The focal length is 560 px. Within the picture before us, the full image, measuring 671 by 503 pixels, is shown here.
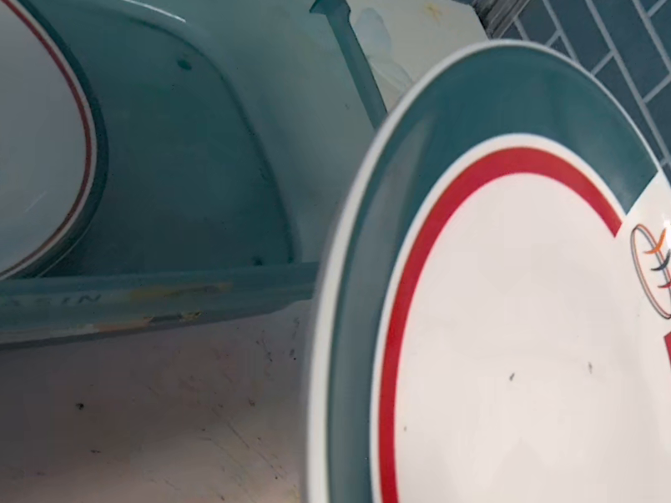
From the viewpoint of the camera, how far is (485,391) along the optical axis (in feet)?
0.405

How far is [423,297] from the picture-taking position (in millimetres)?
113

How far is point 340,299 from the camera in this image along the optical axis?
0.075 metres

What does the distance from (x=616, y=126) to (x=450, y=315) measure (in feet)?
0.354

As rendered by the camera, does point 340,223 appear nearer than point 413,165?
Yes

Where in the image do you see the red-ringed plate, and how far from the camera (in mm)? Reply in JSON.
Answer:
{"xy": [527, 450], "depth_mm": 129}

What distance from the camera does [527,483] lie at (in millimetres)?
125

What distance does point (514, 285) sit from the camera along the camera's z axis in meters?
0.137

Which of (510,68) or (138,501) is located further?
(138,501)

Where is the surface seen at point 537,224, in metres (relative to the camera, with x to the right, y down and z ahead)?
(0.054, -0.007, 0.147)

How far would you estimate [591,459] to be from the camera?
0.145 metres

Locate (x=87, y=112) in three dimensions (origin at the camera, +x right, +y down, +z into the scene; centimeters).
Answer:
(-10.9, -5.6, 32.4)

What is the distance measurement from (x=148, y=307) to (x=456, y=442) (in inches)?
5.74

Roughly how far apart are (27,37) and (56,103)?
3.1cm

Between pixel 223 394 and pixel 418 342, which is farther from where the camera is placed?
pixel 223 394

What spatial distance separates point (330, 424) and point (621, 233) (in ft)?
0.483

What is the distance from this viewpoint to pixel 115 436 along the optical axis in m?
0.274

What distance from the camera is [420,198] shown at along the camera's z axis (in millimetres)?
109
